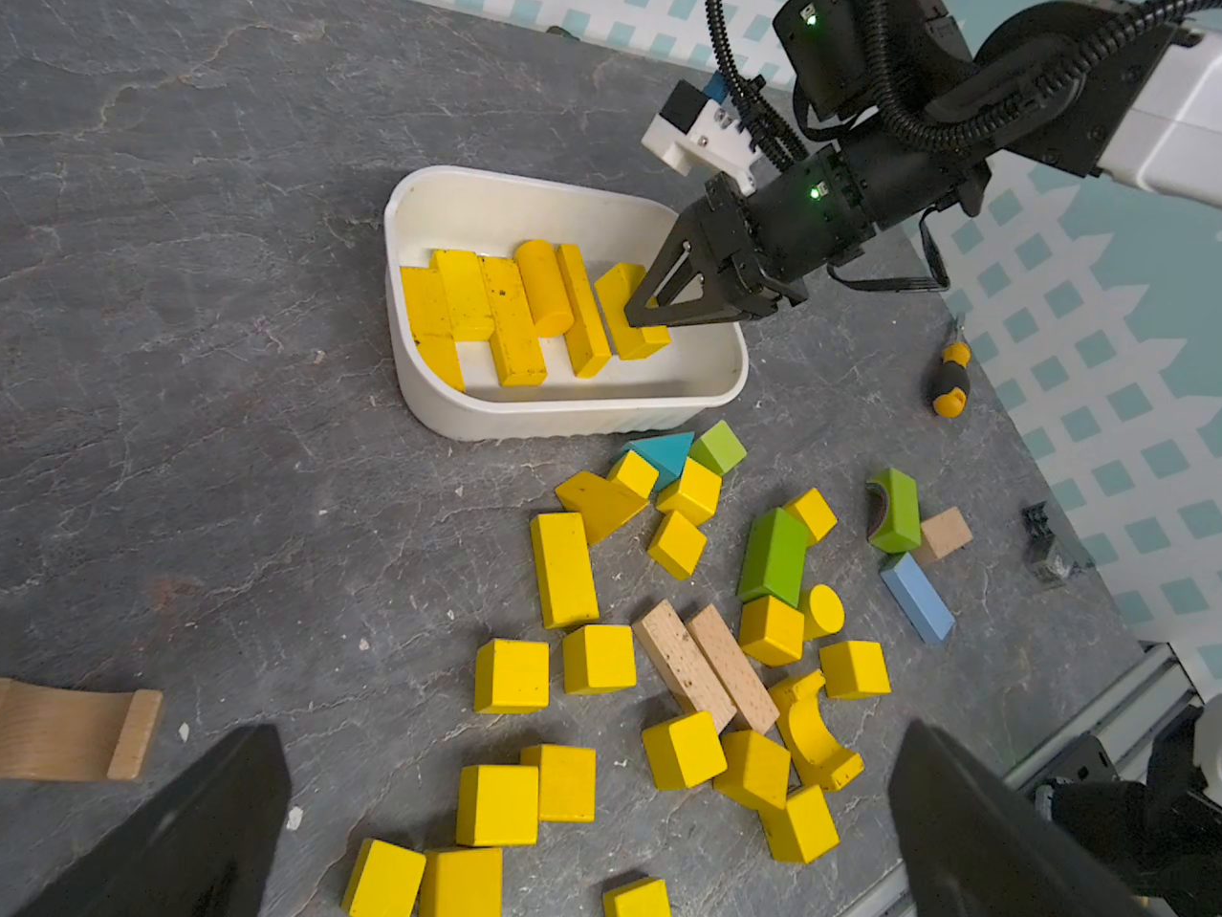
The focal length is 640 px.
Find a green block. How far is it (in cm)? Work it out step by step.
Location: (775, 541)
Edges: (769, 595), (780, 509)
Span in pixels = sqrt((780 - 769)^2 + (595 - 509)^2) = 87 px
Actual span ≈ 5.9 cm
Distance from the camera = focal length * actual span / span in pixels = 640 * 5.9 / 87 = 43.4 cm
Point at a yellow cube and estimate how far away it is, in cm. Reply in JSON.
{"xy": [386, 876], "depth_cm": 26.5}
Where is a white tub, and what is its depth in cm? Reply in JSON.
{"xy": [450, 207], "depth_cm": 41.3}
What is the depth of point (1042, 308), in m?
0.722
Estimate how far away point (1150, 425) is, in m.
0.649
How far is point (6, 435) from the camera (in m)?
0.294
